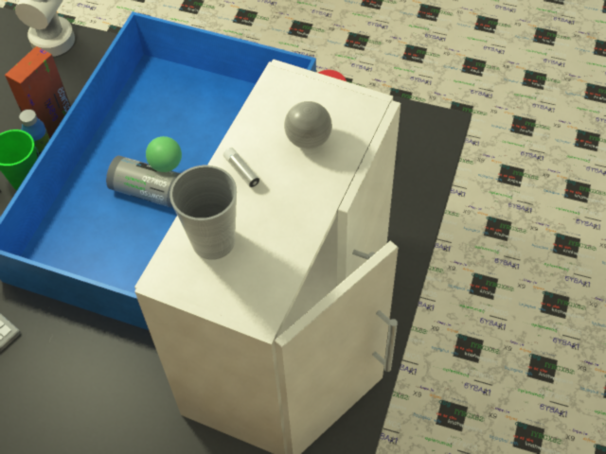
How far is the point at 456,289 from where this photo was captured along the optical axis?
2.60m

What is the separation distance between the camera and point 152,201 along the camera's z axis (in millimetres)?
1744

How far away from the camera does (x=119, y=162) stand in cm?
174.1

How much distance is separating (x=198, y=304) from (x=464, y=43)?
2177mm

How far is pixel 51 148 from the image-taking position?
1.71 metres

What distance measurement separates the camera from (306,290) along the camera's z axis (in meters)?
1.41

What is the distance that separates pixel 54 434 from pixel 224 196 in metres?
0.61

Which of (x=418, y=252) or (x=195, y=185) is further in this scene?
(x=418, y=252)

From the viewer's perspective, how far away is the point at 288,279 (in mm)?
1181

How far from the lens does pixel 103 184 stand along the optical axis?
70.72 inches

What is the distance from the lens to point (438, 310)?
2565 millimetres

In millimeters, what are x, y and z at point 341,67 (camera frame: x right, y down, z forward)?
(127, -530, 3059)

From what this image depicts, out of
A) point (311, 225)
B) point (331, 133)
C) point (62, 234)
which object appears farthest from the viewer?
point (62, 234)

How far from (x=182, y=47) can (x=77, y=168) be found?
1.106 feet

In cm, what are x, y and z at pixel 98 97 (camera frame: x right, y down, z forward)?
(-40.7, -25.8, 183.6)

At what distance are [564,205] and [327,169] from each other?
64.90 inches

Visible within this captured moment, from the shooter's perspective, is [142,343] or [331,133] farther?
[142,343]
